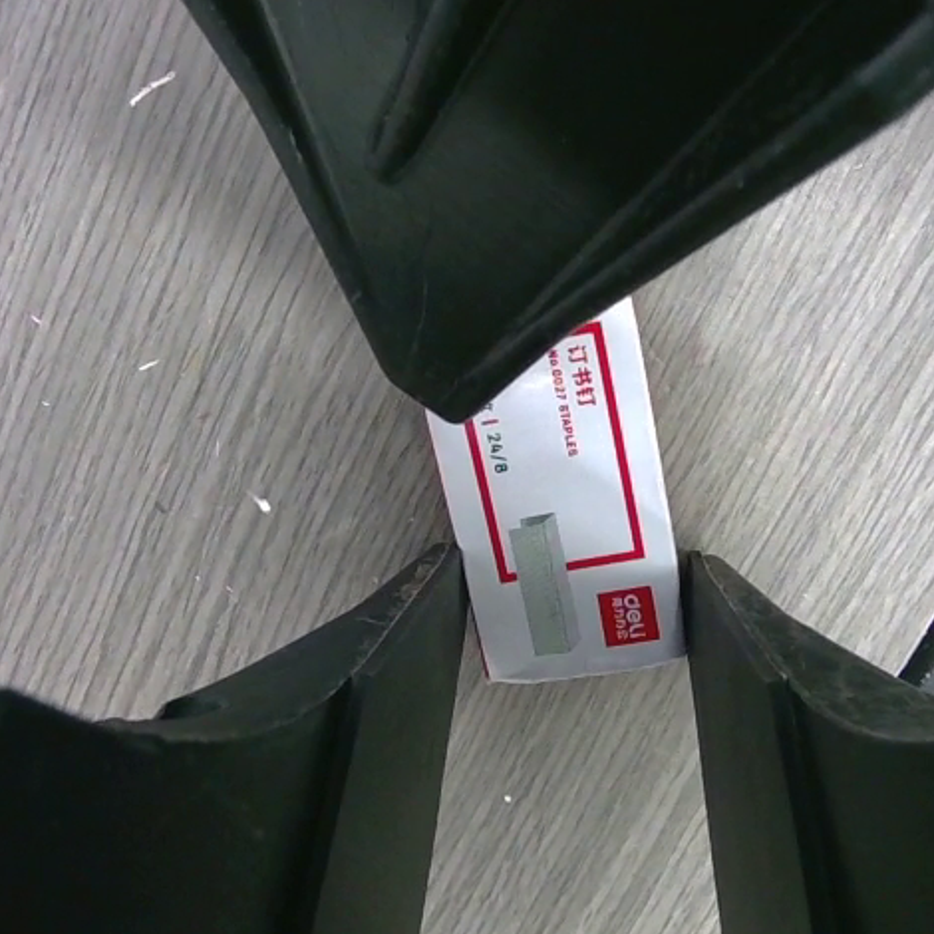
1. To grab the red label, do I steer left or right?
Right for the red label.
